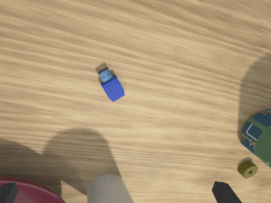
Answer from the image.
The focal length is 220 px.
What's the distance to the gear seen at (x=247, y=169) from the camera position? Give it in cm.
36.1
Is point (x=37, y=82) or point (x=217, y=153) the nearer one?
point (x=37, y=82)
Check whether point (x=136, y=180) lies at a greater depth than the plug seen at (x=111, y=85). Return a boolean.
true
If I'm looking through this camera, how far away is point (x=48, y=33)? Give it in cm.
19.4
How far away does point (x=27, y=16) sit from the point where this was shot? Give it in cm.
18.3
